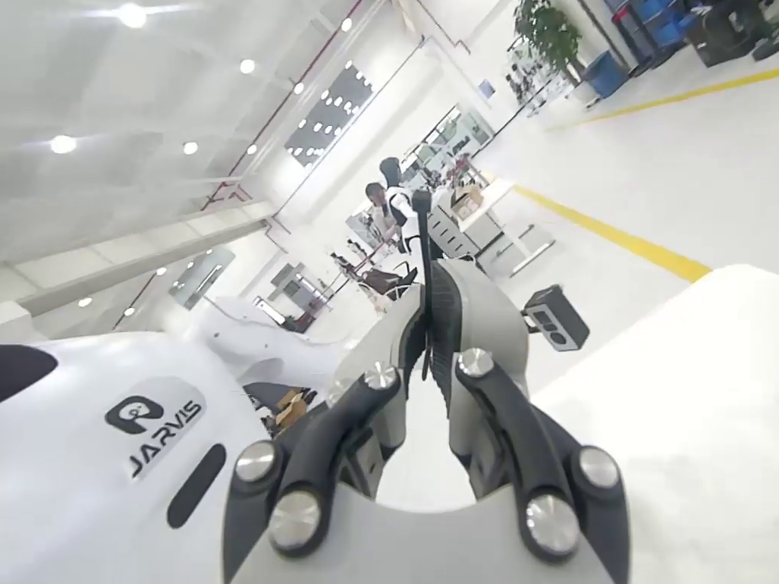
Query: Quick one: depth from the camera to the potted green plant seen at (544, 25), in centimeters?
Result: 454.6 centimeters.
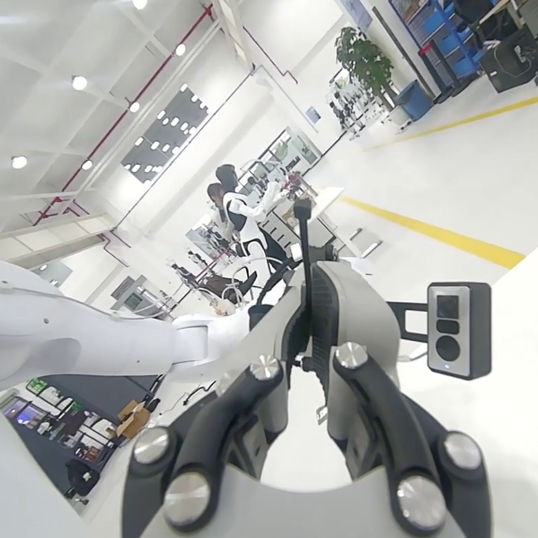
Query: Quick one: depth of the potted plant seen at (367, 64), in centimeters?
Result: 471.9 centimeters.
